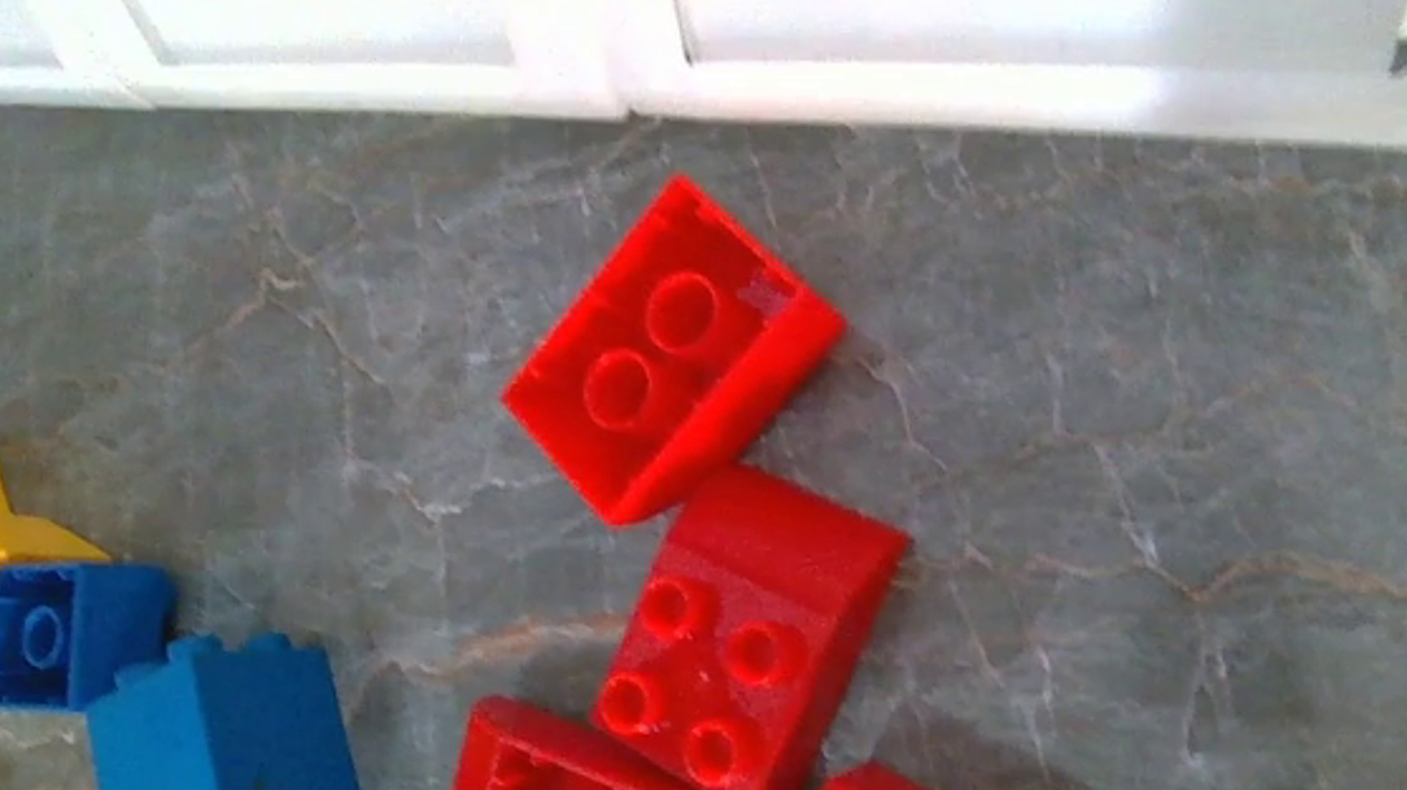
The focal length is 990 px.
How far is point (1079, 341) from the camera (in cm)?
15.0
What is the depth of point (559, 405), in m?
0.16
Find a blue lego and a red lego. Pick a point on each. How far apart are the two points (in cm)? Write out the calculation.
Blue lego: at (221, 745), depth ~ 17.8 cm
Red lego: at (690, 339), depth ~ 15.6 cm
Offset across the image ~ 11.1 cm
Depth offset = 17.8 - 15.6 = 2.2 cm
Total distance = sqrt(offset across the image**2 + depth offset**2) = sqrt(11.1**2 + 2.2**2) = 11.3 cm
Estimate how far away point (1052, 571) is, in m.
0.15
